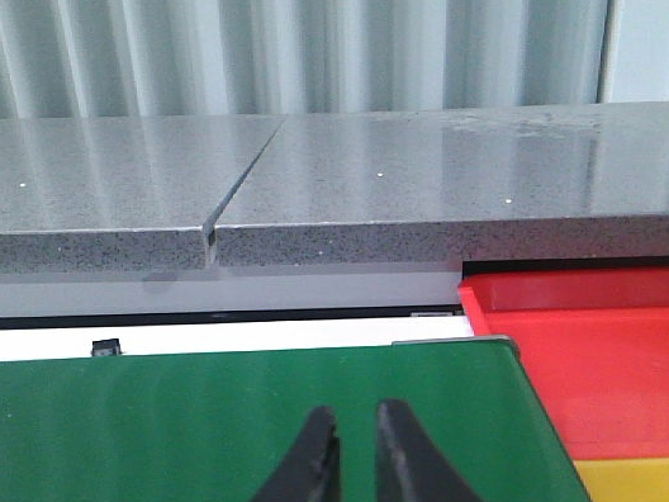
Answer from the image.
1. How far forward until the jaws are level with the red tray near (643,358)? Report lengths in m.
The approach depth from the fingertips to the red tray is about 0.324 metres.
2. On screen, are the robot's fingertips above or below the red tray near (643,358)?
In the photo, the robot's fingertips are below the red tray near (643,358).
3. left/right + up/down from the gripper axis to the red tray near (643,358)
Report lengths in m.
To center the red tray near (643,358) on the tool axis, the gripper moves 0.219 metres to the right and 0.151 metres down.
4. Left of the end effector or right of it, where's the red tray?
Horizontally, the red tray is offset from the gripper to the right.
